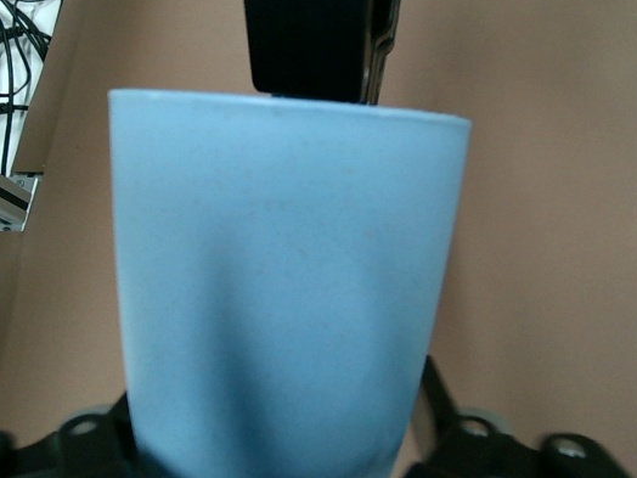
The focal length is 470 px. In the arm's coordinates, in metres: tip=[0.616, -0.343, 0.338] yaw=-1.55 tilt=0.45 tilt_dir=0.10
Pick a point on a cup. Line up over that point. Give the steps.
Cup: at (285, 282)
Going straight down, the gripper lands at: (295, 369)
Error right in the image: about 0.007 m, after correcting for the viewing angle (in raw pixels, the point is left of the landing spot)
Error up in the image: about 0.016 m
Image right, in the arm's axes = (cos(yaw), sin(yaw)) = (cos(-1.55), sin(-1.55)) = (0.021, -1.000)
Image up, in the arm's axes = (-sin(yaw), cos(yaw)) = (1.000, 0.021)
Move = error right * image right + error up * image up = 0.007 * (0.021, -1.000) + 0.016 * (1.000, 0.021) = (0.016, -0.007) m
Goal = tip + move = (0.616, -0.343) + (0.016, -0.007) = (0.632, -0.350) m
Length of the move = sqrt(0.016^2 + (-0.007)^2) = 0.017 m
Lined up before the move (within 0.02 m)? 0.017 < 0.02, so yes
